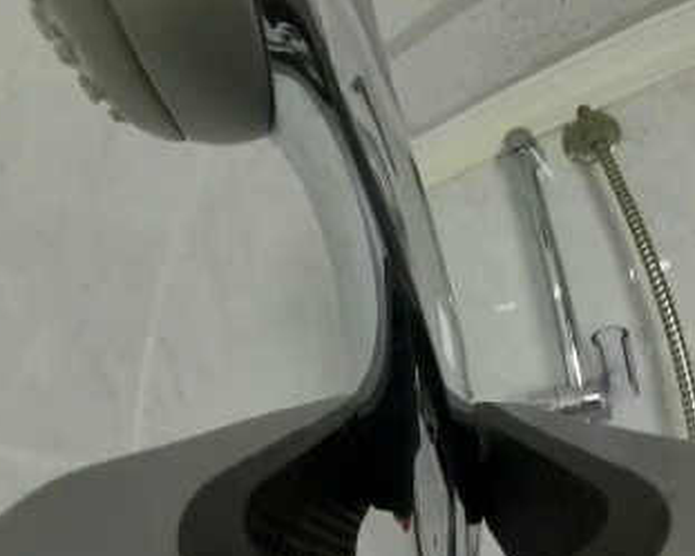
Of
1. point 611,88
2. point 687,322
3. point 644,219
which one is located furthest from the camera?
point 611,88

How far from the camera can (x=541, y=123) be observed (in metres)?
0.38

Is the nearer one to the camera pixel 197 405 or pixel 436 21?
pixel 197 405

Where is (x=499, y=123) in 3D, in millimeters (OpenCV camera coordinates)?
(213, -220, 414)

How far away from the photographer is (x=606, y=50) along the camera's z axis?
0.927 ft

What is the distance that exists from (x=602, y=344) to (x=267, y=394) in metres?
0.30

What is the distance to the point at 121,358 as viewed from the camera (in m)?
0.25

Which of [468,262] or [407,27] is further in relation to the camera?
[468,262]

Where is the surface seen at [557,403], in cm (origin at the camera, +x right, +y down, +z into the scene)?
(17.9, 11.8, 25.7)

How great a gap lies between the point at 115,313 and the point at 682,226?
52.5 centimetres

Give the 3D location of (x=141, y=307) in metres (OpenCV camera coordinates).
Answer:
(-0.167, 0.027, 0.267)

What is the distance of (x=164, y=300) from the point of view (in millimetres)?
280

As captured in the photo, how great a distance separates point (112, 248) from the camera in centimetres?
25.9

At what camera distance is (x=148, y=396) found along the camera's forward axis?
0.26 m

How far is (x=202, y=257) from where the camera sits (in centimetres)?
31.0

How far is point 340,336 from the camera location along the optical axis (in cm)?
39.6

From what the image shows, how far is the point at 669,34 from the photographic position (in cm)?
22.3

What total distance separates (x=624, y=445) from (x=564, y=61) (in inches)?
18.63

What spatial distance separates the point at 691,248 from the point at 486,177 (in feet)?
0.96

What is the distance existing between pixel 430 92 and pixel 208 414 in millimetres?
463

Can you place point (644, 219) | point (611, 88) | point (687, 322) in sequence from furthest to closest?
point (611, 88) → point (644, 219) → point (687, 322)

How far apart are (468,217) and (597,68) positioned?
0.28 meters
